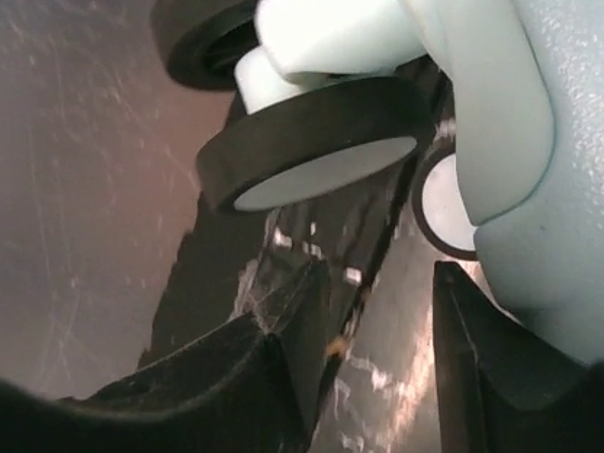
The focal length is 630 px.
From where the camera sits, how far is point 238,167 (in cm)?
12.8

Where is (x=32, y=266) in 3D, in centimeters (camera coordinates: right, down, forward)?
(-18.3, 2.7, 47.3)

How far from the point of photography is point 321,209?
0.363 metres

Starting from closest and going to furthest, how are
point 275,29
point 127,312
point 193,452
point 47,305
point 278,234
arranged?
point 193,452 → point 275,29 → point 278,234 → point 127,312 → point 47,305

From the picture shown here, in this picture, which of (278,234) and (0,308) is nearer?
(278,234)

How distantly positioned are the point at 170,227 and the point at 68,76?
13.6 centimetres

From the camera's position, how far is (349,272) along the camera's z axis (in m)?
0.355

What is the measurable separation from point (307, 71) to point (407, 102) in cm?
2.2

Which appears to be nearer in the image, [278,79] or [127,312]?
[278,79]

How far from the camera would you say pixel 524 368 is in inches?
3.11

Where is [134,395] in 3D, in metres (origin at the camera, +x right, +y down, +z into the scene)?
(-0.018, 0.019, 0.075)

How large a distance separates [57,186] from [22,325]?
0.332 feet

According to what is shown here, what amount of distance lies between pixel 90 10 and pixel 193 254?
18.6 cm

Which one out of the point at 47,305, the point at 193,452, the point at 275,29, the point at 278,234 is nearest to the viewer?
the point at 193,452

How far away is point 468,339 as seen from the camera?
94mm

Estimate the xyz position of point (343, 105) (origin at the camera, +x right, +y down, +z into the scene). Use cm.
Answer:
(0.8, -2.3, 12.0)

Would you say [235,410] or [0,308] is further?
[0,308]

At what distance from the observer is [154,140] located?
0.421 meters

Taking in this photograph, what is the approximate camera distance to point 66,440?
0.159 ft

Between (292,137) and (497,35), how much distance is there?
0.048 m

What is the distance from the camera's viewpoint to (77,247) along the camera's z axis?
45.3 centimetres

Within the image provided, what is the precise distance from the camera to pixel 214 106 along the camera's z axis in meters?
0.399

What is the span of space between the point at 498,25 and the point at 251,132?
0.055 metres
